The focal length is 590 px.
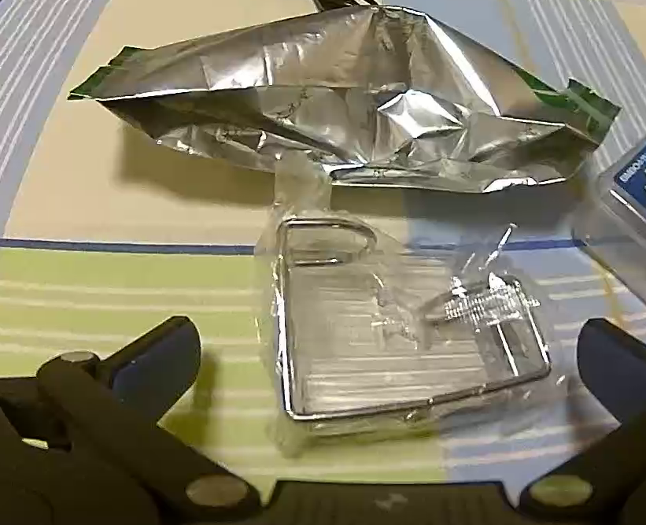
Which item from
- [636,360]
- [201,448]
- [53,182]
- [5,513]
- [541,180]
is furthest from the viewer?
[53,182]

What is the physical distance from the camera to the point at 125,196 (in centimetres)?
20.3

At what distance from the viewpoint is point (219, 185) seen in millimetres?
208

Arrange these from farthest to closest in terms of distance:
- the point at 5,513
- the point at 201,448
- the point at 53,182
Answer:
the point at 53,182
the point at 201,448
the point at 5,513

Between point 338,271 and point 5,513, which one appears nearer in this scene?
point 5,513

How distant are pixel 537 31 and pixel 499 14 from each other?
0.023m

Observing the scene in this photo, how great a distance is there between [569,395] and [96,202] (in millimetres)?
171

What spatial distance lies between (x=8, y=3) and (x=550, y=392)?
1.049 ft

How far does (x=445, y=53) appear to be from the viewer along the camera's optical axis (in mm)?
187

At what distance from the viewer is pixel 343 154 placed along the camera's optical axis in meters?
0.190

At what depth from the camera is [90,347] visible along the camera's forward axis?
0.170 meters

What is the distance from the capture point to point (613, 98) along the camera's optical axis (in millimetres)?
246

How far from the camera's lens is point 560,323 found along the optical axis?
182mm

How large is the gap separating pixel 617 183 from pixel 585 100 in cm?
3.4

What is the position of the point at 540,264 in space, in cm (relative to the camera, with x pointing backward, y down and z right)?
(-19.4, 0.2, 7.5)

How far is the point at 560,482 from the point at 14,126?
23.6cm

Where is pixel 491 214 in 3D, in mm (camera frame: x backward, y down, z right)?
(-206, -17, 61)

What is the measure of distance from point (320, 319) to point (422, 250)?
60mm

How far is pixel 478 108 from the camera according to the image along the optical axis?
185mm

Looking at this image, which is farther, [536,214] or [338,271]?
[536,214]

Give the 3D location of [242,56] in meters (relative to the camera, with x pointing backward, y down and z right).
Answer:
(-0.182, -0.066, -0.027)

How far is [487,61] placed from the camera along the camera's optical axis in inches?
7.35

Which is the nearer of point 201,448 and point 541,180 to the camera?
point 201,448
